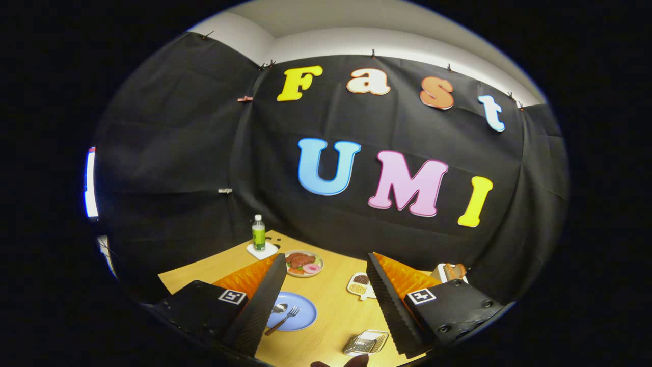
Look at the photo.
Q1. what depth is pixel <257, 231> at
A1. around 68.6 cm

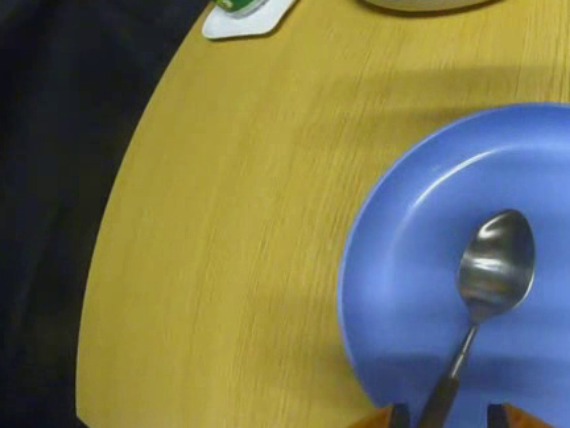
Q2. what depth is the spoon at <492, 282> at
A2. around 18.5 cm

